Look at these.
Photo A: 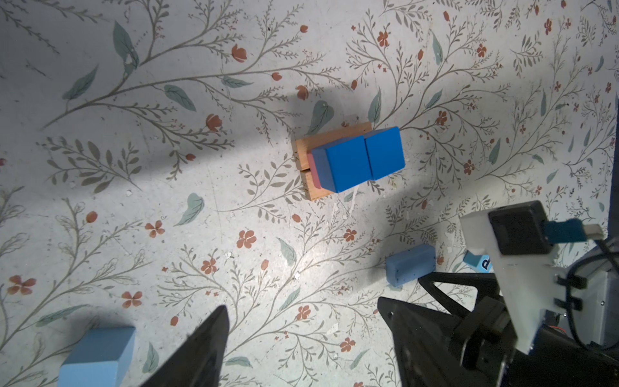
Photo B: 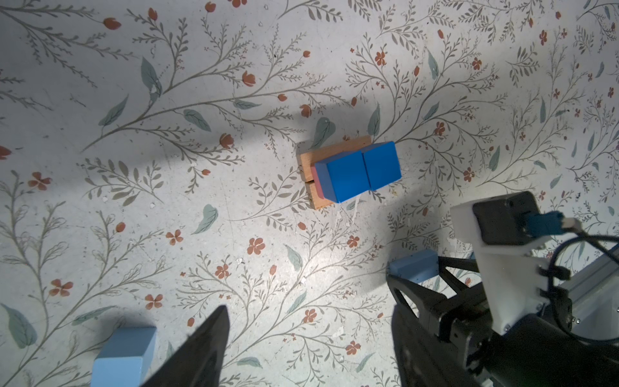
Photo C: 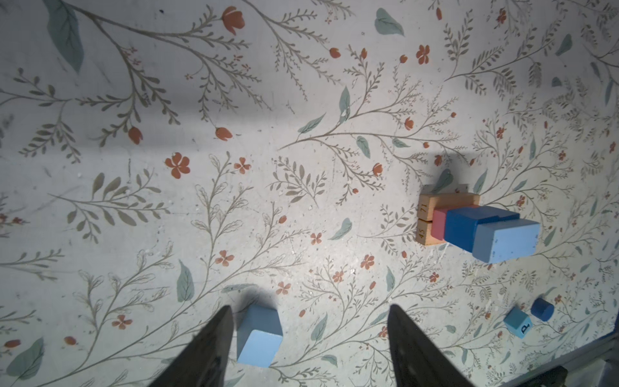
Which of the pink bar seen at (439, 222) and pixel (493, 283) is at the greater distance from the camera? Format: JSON {"estimate": "pixel (493, 283)"}
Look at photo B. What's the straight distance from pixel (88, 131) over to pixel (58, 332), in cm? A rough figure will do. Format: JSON {"estimate_cm": 15}
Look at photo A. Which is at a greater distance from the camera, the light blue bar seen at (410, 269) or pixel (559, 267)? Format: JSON {"estimate": "light blue bar seen at (410, 269)"}
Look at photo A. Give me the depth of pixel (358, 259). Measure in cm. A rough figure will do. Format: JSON {"estimate_cm": 24}
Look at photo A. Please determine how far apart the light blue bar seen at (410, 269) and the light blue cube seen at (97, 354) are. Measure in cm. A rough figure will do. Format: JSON {"estimate_cm": 28}
